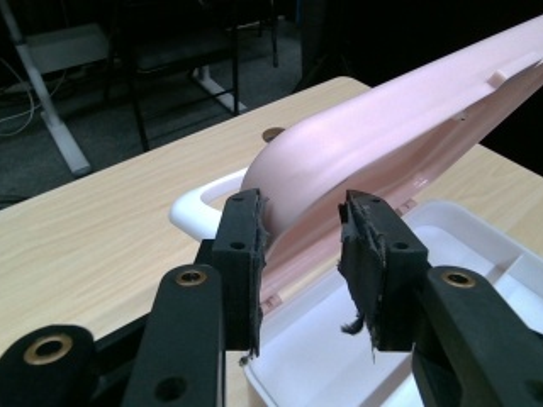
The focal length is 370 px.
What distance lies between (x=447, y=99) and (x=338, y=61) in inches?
59.29

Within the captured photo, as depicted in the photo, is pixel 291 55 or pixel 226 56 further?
pixel 291 55

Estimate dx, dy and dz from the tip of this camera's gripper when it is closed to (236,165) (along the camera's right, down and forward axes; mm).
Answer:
(-60, -62, 419)

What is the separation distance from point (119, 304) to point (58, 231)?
13.6 centimetres

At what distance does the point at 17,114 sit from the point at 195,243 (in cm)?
174.2

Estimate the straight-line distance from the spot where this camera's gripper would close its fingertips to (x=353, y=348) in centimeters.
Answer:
16.3

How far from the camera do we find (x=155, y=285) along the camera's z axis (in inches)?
15.29

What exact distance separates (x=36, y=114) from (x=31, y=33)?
36.0cm

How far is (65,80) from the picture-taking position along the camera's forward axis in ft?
6.027

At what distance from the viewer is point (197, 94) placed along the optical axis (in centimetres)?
191.1

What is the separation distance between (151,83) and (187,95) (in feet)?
0.775

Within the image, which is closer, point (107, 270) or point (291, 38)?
point (107, 270)

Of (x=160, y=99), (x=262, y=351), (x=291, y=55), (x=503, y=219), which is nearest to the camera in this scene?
(x=262, y=351)

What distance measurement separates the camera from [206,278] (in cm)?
6.8

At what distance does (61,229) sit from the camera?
43.7 cm

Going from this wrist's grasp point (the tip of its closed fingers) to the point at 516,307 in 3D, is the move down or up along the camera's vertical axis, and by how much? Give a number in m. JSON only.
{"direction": "down", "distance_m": 0.070}

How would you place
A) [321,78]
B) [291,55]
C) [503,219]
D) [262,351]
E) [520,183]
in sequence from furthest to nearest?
[291,55]
[321,78]
[520,183]
[503,219]
[262,351]

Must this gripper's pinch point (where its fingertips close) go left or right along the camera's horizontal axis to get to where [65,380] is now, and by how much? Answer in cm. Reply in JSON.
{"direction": "left", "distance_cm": 3.9}

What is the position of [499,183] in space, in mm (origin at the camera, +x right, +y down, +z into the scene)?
(325, -28, 520)

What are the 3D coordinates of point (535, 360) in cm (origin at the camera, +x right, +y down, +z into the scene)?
(3.5, 2.1, 4.8)

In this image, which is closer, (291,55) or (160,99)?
(160,99)

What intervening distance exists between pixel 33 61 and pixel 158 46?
0.529 meters

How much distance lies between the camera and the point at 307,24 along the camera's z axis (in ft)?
5.076

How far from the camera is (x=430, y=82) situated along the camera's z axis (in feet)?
0.410

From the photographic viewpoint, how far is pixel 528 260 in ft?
0.889

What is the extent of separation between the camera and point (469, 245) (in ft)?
0.994

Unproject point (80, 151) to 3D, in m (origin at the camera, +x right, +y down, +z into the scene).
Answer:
(-0.778, -0.211, 1.498)
